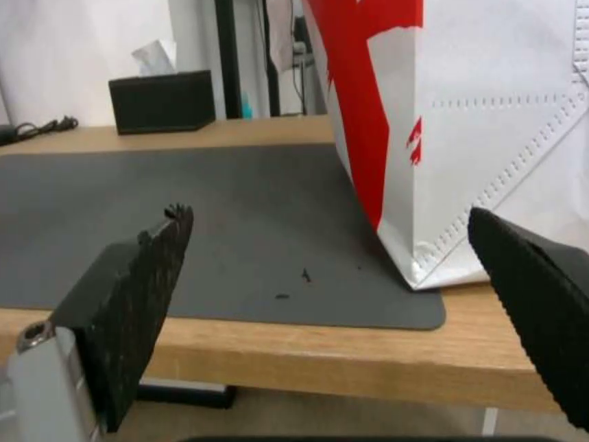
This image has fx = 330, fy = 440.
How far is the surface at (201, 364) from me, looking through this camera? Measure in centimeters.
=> About 23.5 cm
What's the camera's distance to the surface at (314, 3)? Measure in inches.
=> About 10.4 in
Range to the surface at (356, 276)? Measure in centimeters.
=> About 27.4 cm
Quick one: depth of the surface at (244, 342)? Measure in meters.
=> About 0.230 m
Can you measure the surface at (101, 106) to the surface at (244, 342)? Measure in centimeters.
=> About 92.3 cm
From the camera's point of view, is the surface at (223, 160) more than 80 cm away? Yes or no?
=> No
